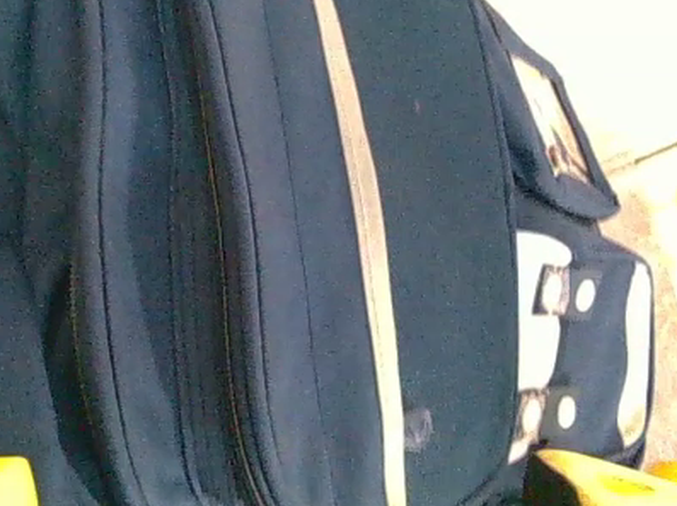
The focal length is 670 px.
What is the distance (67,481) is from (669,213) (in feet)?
2.65

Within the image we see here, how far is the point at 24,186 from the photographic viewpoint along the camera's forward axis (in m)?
0.16

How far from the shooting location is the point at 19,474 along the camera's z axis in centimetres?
8.7

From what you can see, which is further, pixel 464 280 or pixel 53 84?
pixel 464 280

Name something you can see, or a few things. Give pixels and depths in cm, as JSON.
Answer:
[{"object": "student bag", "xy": [294, 224], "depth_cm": 18.7}]

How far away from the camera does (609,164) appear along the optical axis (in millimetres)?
733

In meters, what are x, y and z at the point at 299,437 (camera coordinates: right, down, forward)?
(-0.011, 0.048, 0.177)

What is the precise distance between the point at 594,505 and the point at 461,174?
196 millimetres

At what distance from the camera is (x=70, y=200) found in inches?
6.28

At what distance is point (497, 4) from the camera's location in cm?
58.2

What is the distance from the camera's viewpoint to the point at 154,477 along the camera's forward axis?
0.16 metres

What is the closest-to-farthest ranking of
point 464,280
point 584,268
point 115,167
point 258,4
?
point 115,167
point 258,4
point 464,280
point 584,268

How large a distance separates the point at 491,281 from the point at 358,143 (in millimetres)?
88

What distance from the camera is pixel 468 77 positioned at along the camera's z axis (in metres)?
0.28

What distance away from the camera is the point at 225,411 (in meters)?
0.17

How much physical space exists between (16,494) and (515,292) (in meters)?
0.23

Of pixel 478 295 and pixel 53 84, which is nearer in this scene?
pixel 53 84

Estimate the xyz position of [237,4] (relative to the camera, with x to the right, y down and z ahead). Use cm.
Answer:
(-2.9, -7.3, 19.2)
